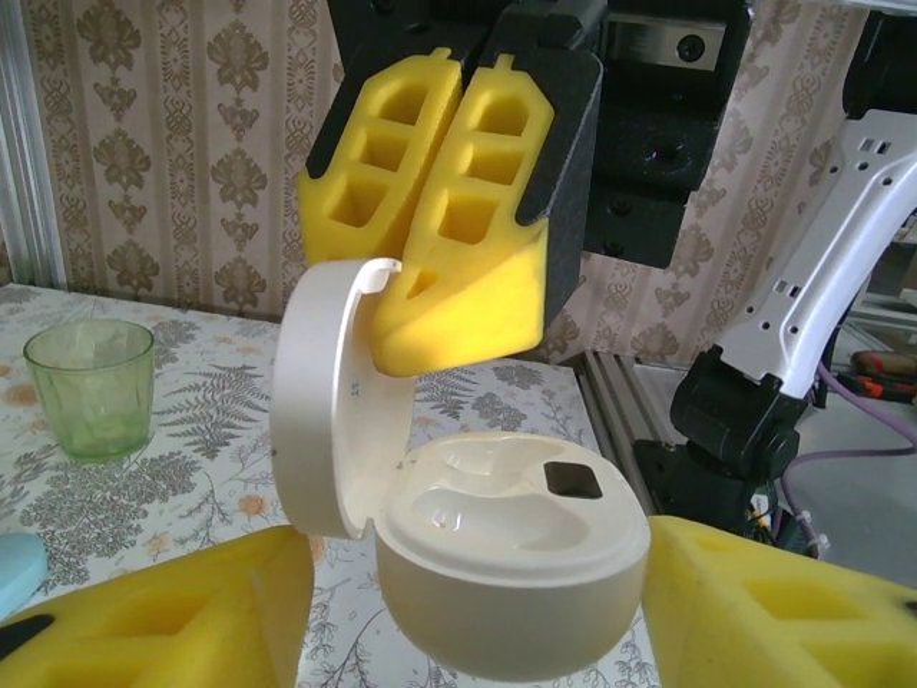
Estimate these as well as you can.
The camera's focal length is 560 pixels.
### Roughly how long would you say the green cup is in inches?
4.4 inches

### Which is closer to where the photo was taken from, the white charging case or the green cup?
The white charging case

